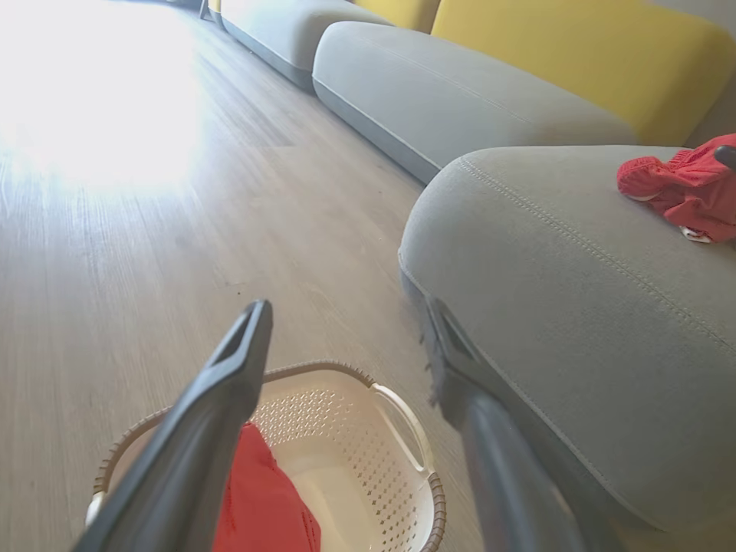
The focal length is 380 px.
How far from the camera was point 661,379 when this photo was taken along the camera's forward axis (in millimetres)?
401

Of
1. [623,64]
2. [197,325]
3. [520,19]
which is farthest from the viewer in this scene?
[520,19]

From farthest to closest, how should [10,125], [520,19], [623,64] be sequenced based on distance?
[520,19] > [623,64] > [10,125]

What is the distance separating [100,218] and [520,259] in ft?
2.719

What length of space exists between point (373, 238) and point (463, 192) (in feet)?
1.362

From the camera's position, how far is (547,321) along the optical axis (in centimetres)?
49.1

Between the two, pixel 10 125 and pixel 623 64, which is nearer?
pixel 10 125

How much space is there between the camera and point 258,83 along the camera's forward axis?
165.7 cm

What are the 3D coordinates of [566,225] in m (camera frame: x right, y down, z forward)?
(0.250, -0.065, 0.476)

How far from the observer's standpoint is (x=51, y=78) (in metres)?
1.216

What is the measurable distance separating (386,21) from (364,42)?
0.536 m

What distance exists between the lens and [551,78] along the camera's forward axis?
4.215 ft

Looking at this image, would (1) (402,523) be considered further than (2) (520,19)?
No

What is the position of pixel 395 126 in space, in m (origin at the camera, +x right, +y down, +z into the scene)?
(0.088, -0.487, 1.200)

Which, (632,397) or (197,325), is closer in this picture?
(632,397)

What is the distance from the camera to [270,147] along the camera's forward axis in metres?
1.204

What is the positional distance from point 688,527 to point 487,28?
5.323 ft

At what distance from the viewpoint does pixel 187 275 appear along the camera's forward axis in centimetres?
71.3

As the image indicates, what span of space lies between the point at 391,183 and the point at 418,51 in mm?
435

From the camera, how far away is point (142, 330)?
0.602 metres

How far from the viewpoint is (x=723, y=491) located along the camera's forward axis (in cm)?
38.7

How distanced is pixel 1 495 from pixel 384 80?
50.90 inches

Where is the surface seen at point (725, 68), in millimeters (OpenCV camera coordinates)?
(1027, -595, 1029)
